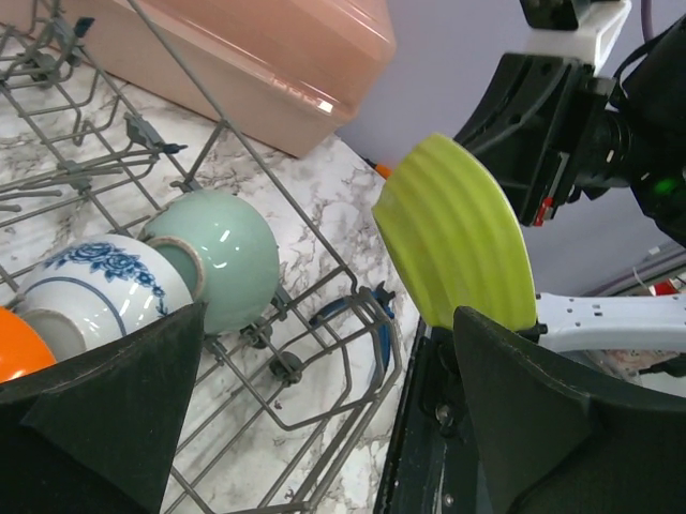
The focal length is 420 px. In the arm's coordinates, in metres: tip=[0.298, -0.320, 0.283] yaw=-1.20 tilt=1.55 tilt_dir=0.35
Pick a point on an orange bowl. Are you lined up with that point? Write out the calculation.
Orange bowl: pixel (25, 353)
Going straight down, the gripper lands at: (140, 462)
Offset right in the picture ≈ -0.090 m
Offset up in the picture ≈ 0.015 m
Picture right, in the arm's axes = (cos(yaw), sin(yaw)) = (cos(-1.20), sin(-1.20)) = (0.362, -0.932)
Picture up, in the arm's axes = (-sin(yaw), cos(yaw)) = (0.932, 0.362)
Move = offset right × picture right + offset up × picture up = -0.090 × (0.362, -0.932) + 0.015 × (0.932, 0.362) = (-0.019, 0.089) m
Goal = tip + move = (0.298, -0.320) + (-0.019, 0.089) = (0.279, -0.231) m
Length of the move = √((-0.019)² + 0.089²) = 0.091 m
Lined up (within 0.02 m)? 0.091 ≥ 0.02, so no
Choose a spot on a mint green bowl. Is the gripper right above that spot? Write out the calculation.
Mint green bowl: pixel (218, 241)
Going straight down, the gripper lands at: (140, 462)
Offset right in the picture ≈ -0.014 m (measured parallel to the ground, though from here the point appears right of the landing spot)
Offset up in the picture ≈ 0.119 m
Picture right, in the arm's axes = (cos(yaw), sin(yaw)) = (cos(-1.20), sin(-1.20)) = (0.362, -0.932)
Picture up, in the arm's axes = (-sin(yaw), cos(yaw)) = (0.932, 0.362)
Move = offset right × picture right + offset up × picture up = -0.014 × (0.362, -0.932) + 0.119 × (0.932, 0.362) = (0.106, 0.056) m
Goal = tip + move = (0.298, -0.320) + (0.106, 0.056) = (0.404, -0.264) m
Length of the move = √(0.106² + 0.056²) = 0.120 m
Lined up (within 0.02 m)? 0.120 ≥ 0.02, so no
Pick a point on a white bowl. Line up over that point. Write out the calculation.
White bowl: pixel (103, 288)
Going straight down, the gripper lands at: (140, 462)
Offset right in the picture ≈ -0.069 m
Offset up in the picture ≈ 0.059 m
Picture right, in the arm's axes = (cos(yaw), sin(yaw)) = (cos(-1.20), sin(-1.20)) = (0.362, -0.932)
Picture up, in the arm's axes = (-sin(yaw), cos(yaw)) = (0.932, 0.362)
Move = offset right × picture right + offset up × picture up = -0.069 × (0.362, -0.932) + 0.059 × (0.932, 0.362) = (0.030, 0.086) m
Goal = tip + move = (0.298, -0.320) + (0.030, 0.086) = (0.328, -0.234) m
Length of the move = √(0.030² + 0.086²) = 0.091 m
Lined up before the move (within 0.02 m)? 0.091 ≥ 0.02, so no
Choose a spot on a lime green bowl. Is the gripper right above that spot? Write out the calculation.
Lime green bowl: pixel (446, 220)
Going straight down, the gripper lands at: (140, 462)
Offset right in the picture ≈ 0.043 m
Offset up in the picture ≈ 0.050 m
Picture right, in the arm's axes = (cos(yaw), sin(yaw)) = (cos(-1.20), sin(-1.20)) = (0.362, -0.932)
Picture up, in the arm's axes = (-sin(yaw), cos(yaw)) = (0.932, 0.362)
Move = offset right × picture right + offset up × picture up = 0.043 × (0.362, -0.932) + 0.050 × (0.932, 0.362) = (0.062, -0.022) m
Goal = tip + move = (0.298, -0.320) + (0.062, -0.022) = (0.360, -0.342) m
Length of the move = √(0.062² + (-0.022)²) = 0.066 m
Lined up (within 0.02 m)? 0.066 ≥ 0.02, so no
